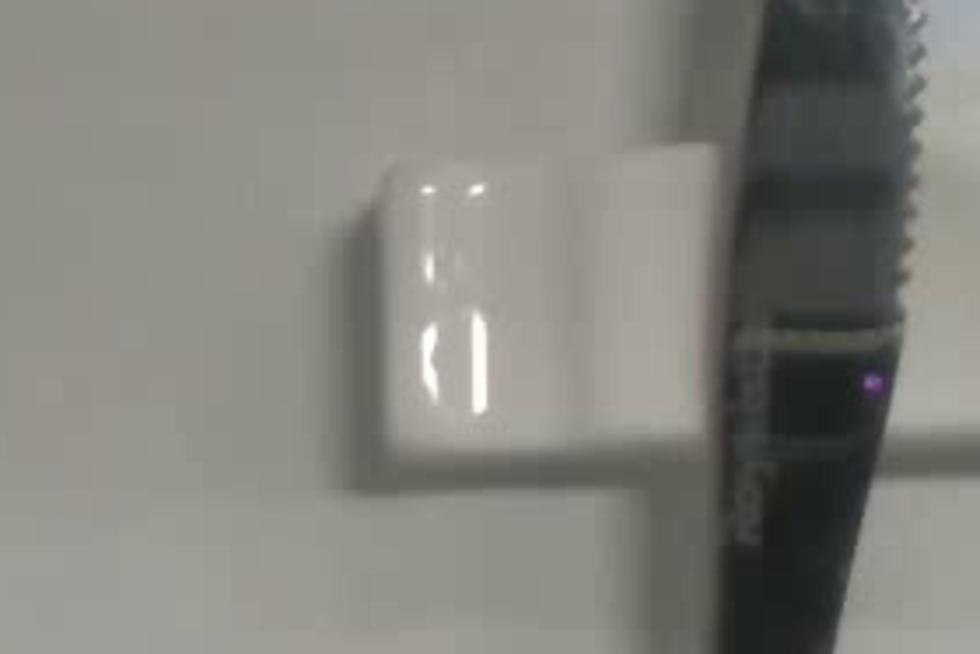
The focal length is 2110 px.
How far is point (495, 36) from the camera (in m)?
0.236
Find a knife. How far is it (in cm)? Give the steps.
Pixel: (813, 382)
Edges: (719, 435), (879, 449)
Size in the image = sqrt((879 - 719)**2 + (449 - 435)**2) = 161 px
Physical size ~ 1.6 cm
Depth = focal length * physical size / size in the image = 2110 * 1.6 / 161 = 21.0 cm
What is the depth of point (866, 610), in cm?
22.3
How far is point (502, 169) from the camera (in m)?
0.226
